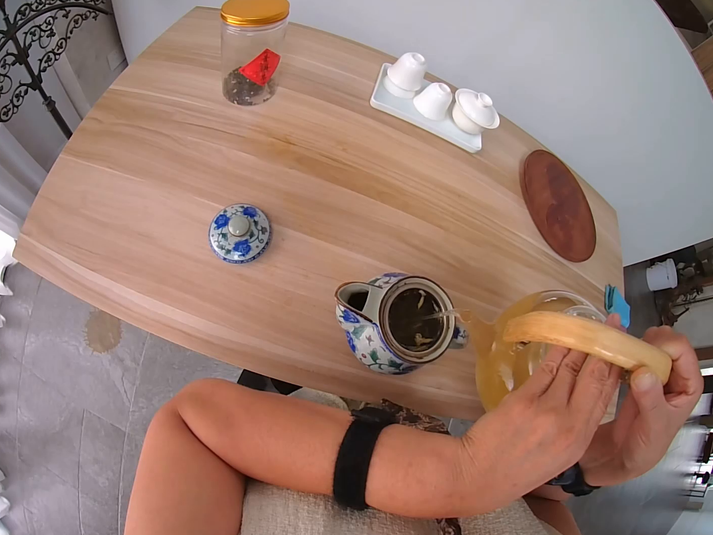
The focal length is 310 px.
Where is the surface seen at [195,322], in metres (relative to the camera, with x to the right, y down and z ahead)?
(-0.178, 0.060, 0.305)

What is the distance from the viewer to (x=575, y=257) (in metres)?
0.49

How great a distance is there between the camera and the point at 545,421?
137mm

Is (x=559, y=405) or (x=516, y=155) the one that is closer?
(x=559, y=405)

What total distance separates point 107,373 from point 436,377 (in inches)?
42.25

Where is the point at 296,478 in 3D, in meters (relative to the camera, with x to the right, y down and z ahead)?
(-0.038, 0.134, 0.161)

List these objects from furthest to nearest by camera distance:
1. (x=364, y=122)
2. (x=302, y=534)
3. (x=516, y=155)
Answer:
(x=516, y=155)
(x=364, y=122)
(x=302, y=534)

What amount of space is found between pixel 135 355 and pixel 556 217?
125.7cm

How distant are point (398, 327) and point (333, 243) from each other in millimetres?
132

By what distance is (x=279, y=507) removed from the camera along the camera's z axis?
0.516 feet

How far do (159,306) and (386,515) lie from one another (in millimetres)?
306

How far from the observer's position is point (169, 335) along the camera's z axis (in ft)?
0.95

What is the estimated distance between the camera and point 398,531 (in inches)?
5.79

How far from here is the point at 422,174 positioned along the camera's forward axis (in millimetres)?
443

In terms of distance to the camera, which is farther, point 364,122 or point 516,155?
point 516,155

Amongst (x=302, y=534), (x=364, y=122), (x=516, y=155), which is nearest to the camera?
(x=302, y=534)

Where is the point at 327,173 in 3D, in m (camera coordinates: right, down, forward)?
(-0.038, -0.126, 0.398)

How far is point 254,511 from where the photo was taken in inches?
5.97

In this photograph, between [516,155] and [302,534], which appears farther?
[516,155]

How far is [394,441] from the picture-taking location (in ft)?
0.54

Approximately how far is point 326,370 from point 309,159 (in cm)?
27.0

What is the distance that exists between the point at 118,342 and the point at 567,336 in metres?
1.17

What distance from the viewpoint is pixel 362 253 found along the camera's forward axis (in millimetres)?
383
